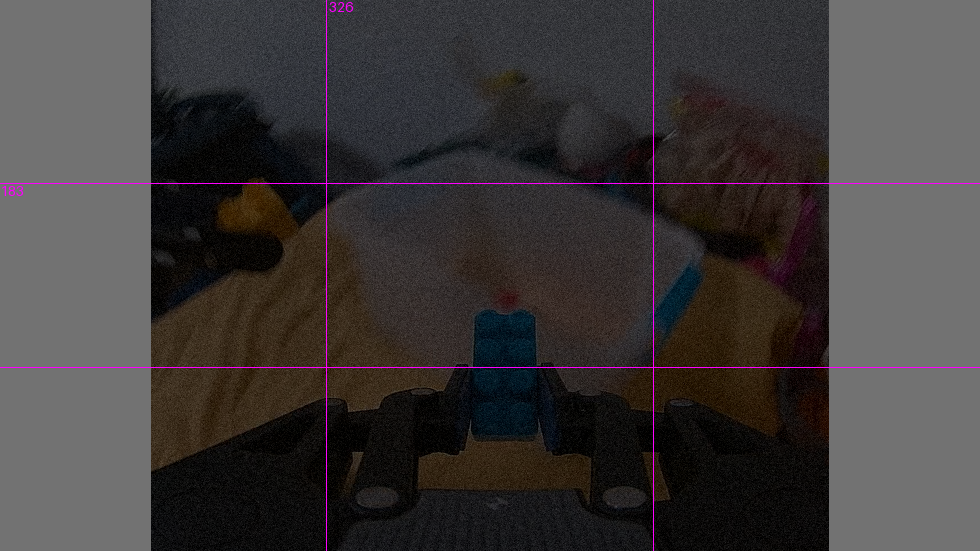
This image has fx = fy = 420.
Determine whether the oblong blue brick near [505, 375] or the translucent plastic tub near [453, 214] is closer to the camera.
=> The oblong blue brick
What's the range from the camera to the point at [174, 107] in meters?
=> 0.879 metres
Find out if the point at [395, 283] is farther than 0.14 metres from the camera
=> Yes
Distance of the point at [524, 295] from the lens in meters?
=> 0.472 metres
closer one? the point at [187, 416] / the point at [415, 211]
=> The point at [187, 416]
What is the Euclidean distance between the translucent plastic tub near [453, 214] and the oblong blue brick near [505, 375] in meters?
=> 0.338 metres
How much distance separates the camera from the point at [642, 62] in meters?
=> 0.559 metres
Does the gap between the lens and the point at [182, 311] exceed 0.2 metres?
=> Yes
